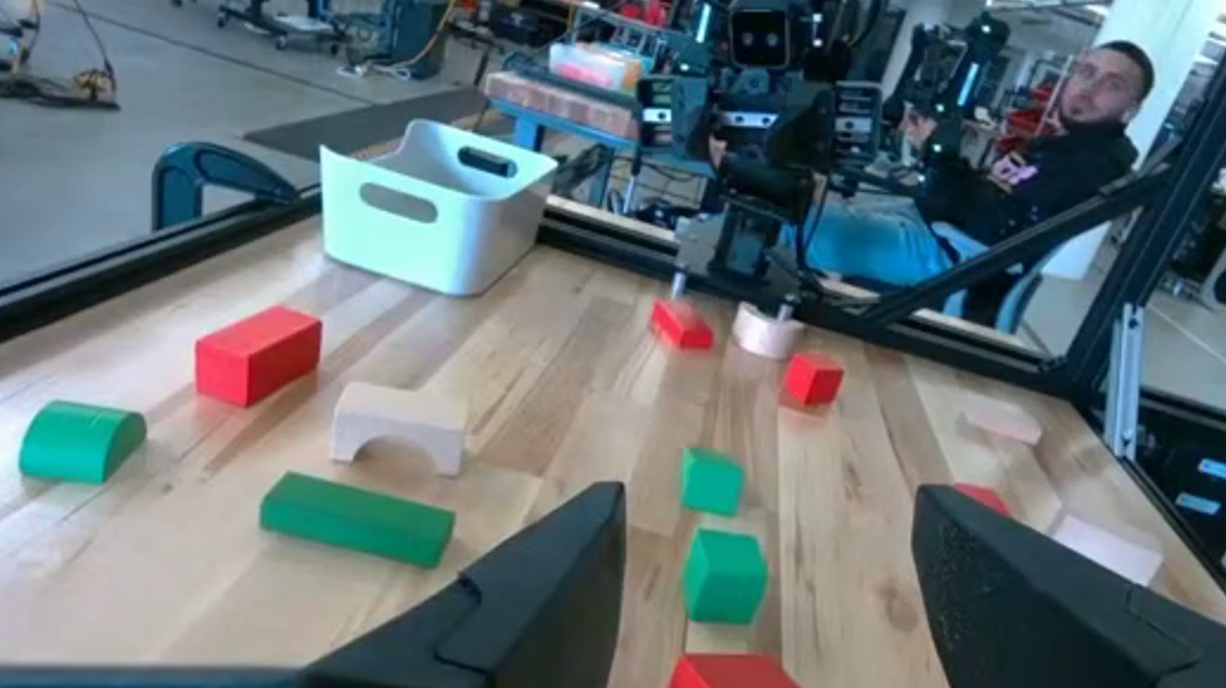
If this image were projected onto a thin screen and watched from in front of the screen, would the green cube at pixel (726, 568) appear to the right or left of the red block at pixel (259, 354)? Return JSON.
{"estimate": "right"}
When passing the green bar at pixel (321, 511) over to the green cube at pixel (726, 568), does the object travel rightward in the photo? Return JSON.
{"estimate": "yes"}
